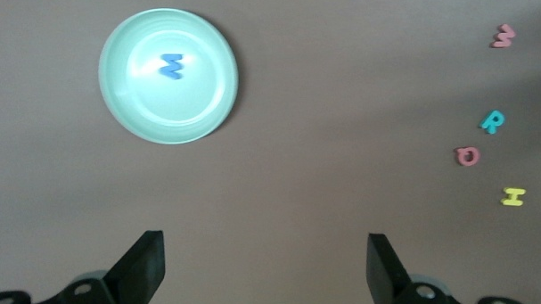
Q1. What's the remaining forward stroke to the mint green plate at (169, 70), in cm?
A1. 36.8 centimetres.

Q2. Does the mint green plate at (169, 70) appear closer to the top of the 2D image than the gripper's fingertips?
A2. Yes.

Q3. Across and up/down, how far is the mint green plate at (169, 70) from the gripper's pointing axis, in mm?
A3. 169 millimetres to the left, then 104 millimetres up.

